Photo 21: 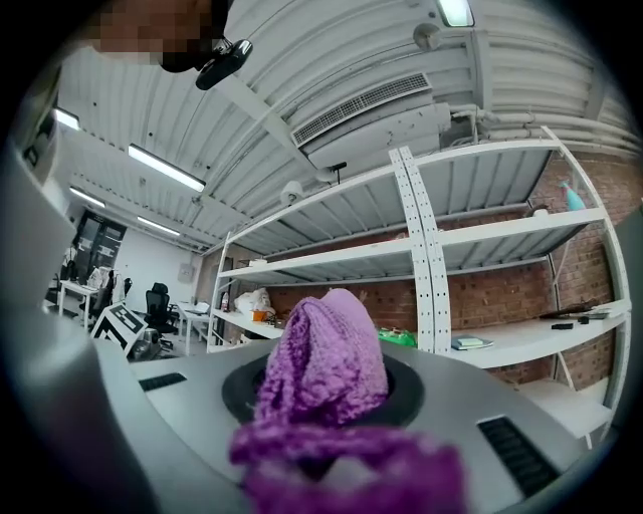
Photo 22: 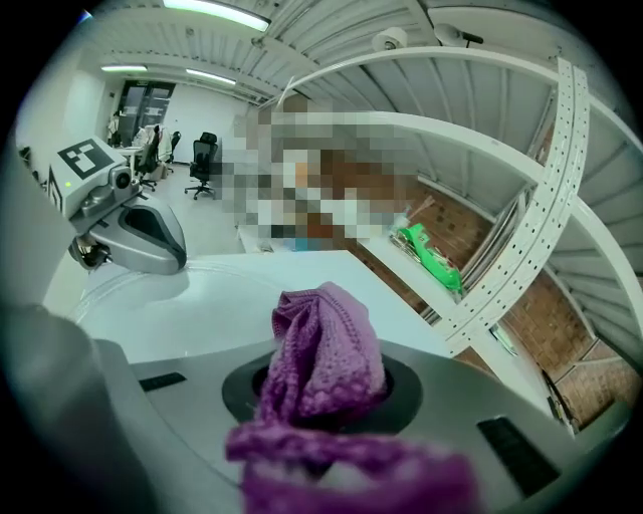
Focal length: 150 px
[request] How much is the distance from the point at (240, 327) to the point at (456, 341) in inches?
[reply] 19.0
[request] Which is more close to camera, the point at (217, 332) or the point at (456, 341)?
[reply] point at (217, 332)
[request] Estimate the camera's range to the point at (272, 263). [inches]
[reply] 8.3
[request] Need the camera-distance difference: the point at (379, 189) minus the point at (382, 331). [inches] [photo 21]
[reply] 10.3
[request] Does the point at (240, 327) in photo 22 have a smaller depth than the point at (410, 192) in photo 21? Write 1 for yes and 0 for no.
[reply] 1
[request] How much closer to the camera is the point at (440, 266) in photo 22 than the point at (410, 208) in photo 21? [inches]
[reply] 6.4
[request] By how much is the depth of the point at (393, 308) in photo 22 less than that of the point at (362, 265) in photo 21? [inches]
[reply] 26.4
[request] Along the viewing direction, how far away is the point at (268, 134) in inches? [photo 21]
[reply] 53.3
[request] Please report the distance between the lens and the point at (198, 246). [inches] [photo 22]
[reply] 55.3
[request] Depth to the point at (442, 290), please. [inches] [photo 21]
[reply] 16.7
